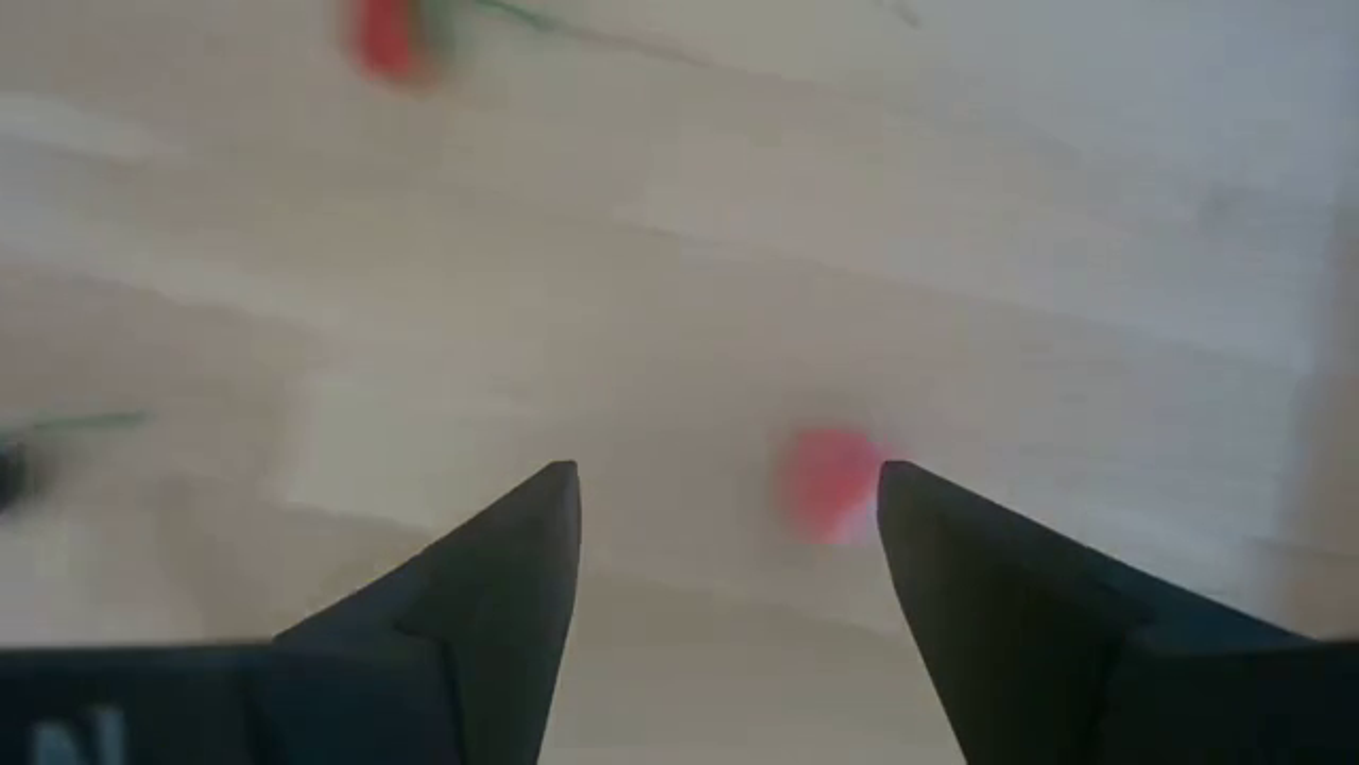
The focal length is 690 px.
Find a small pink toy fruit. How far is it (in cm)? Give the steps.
Position in the image: (827, 479)
Edge pixels: (812, 538), (839, 430)
Apparent size = sqrt((839 - 812)**2 + (538 - 430)**2) = 111 px
Actual size ~ 3.1 cm
Depth = focal length * actual size / apparent size = 690 * 3.1 / 111 = 19.3 cm
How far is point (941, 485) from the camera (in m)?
0.095
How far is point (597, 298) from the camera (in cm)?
19.3
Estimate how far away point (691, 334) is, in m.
0.193
